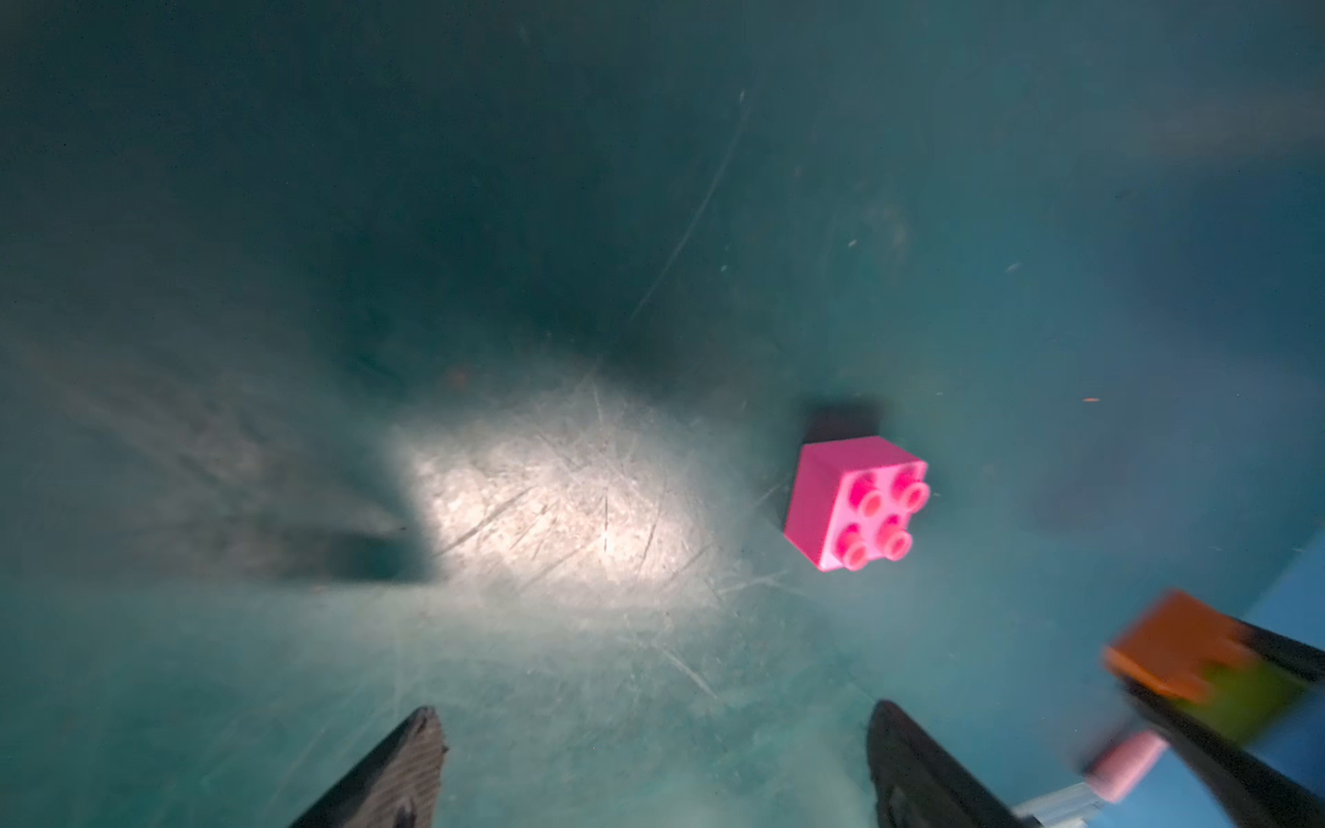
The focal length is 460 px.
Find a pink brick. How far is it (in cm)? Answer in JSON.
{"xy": [858, 495], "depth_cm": 13.1}
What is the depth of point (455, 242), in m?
0.086
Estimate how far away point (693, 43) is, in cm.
8.7
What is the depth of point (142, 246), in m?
0.071
